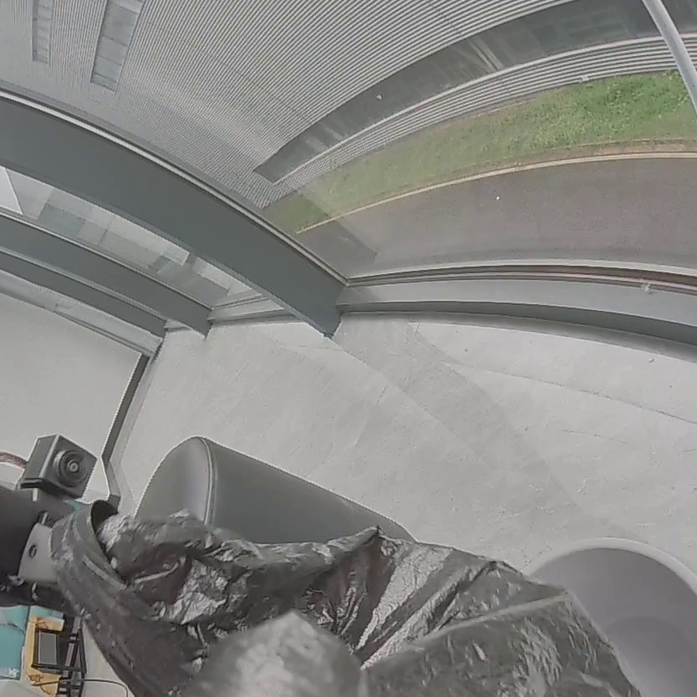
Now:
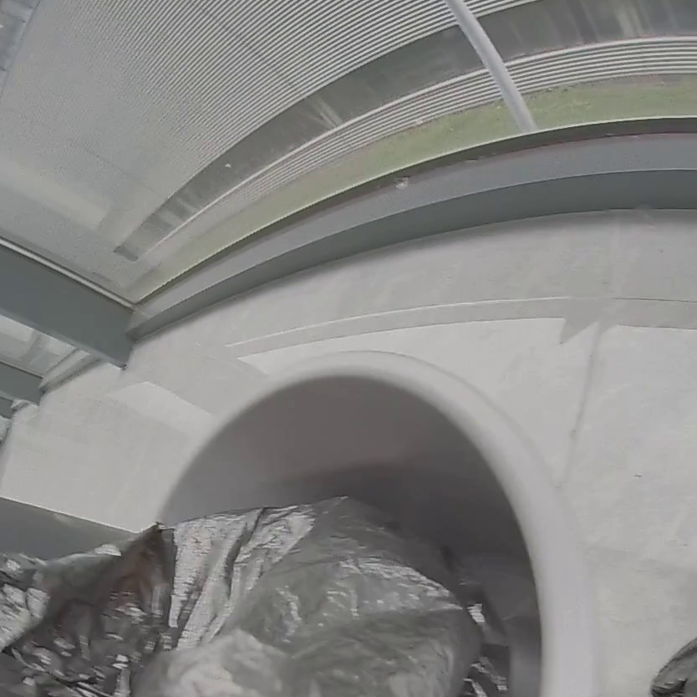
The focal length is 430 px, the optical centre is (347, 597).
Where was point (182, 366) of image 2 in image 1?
[405, 363]
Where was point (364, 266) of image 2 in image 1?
[599, 341]
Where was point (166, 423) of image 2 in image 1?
[388, 412]
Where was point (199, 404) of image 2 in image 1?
[427, 408]
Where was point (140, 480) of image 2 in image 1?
[356, 456]
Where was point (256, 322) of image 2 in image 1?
[489, 351]
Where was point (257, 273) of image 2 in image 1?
[495, 307]
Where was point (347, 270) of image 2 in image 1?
[582, 337]
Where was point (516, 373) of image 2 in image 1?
out of view
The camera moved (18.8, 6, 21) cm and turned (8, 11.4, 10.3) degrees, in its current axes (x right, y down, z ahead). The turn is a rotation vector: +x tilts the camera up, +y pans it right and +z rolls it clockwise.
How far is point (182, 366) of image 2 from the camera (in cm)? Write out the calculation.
Same point in image 1: (405, 363)
Lens distortion: too large to triangulate
Estimated depth ~ 77.2 cm
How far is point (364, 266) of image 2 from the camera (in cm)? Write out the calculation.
Same point in image 1: (599, 341)
Lens distortion: too large to triangulate
Estimated depth ~ 49.5 cm
